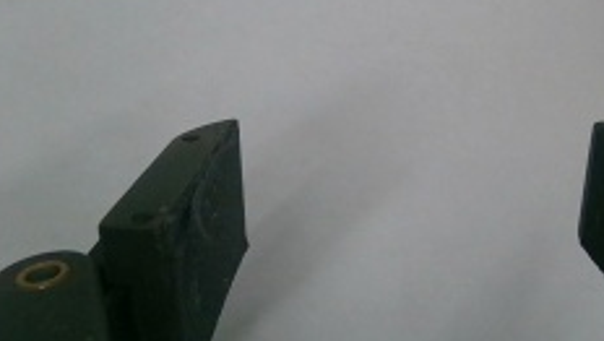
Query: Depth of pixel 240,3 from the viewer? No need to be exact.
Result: 165 mm
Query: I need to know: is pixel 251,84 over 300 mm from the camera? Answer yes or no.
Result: No
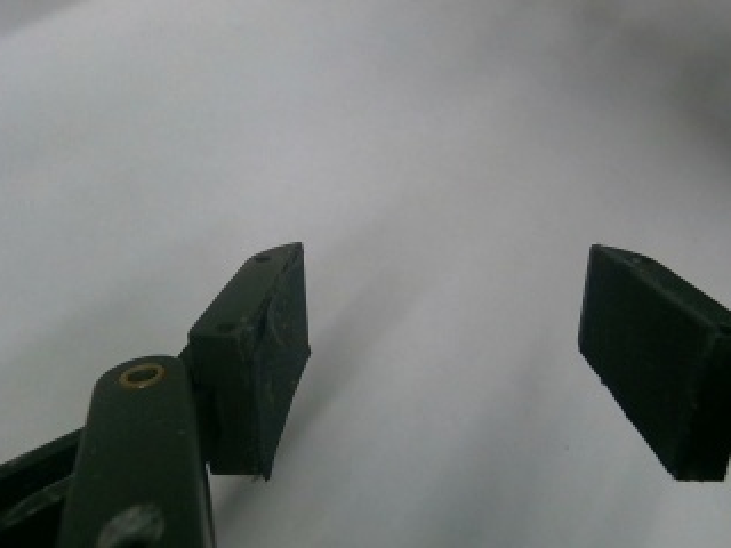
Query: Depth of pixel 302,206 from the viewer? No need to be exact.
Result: 162 mm
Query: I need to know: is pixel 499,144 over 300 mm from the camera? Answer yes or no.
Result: No
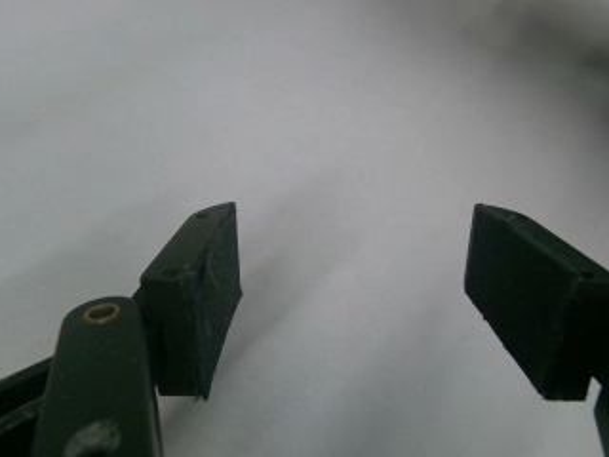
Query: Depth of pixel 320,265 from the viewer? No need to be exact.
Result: 150 mm
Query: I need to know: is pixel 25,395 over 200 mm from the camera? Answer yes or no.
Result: No
